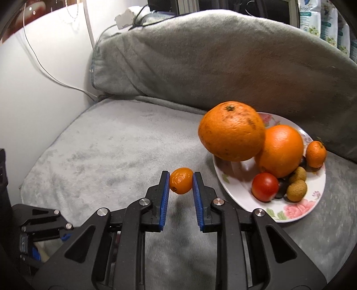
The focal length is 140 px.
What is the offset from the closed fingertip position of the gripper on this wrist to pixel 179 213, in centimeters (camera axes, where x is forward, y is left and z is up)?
(1.3, 0.1, -4.8)

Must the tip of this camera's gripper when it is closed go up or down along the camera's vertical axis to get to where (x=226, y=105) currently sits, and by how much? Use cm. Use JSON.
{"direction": "up", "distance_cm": 7.3}

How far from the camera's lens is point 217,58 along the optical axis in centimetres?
17.8

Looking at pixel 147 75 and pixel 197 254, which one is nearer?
pixel 197 254

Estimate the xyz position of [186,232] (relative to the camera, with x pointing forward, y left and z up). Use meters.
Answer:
(0.126, -0.007, -0.099)

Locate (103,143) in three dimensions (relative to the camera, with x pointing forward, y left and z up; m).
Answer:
(0.246, 0.153, -0.005)

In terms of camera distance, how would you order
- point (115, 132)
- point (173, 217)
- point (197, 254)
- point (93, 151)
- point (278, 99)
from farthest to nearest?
1. point (115, 132)
2. point (93, 151)
3. point (278, 99)
4. point (173, 217)
5. point (197, 254)

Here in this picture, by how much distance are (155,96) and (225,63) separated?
197 millimetres

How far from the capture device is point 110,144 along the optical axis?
0.787 ft

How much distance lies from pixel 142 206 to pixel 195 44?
22.3 centimetres

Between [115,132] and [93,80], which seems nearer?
[115,132]

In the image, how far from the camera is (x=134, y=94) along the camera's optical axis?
34.9 centimetres

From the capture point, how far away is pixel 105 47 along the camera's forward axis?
28.2 cm

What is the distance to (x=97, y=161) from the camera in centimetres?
21.5

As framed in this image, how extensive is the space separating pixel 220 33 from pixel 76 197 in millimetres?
335

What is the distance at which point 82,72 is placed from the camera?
31.8cm

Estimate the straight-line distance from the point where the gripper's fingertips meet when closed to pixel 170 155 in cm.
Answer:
7.9

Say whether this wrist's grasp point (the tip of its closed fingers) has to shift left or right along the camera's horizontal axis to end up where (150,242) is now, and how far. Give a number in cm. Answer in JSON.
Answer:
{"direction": "left", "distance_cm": 3.3}

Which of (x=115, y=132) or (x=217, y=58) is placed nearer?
(x=217, y=58)

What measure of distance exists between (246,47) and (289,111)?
126 millimetres

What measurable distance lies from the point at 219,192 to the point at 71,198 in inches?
8.98

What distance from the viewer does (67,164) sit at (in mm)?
213

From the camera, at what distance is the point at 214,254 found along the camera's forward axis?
0.333 feet

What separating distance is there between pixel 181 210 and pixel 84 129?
0.31 meters

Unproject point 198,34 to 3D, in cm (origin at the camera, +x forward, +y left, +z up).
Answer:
(16.4, -3.0, 16.4)

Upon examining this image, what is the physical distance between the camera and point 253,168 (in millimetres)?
168

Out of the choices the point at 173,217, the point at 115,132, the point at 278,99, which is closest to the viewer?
the point at 173,217
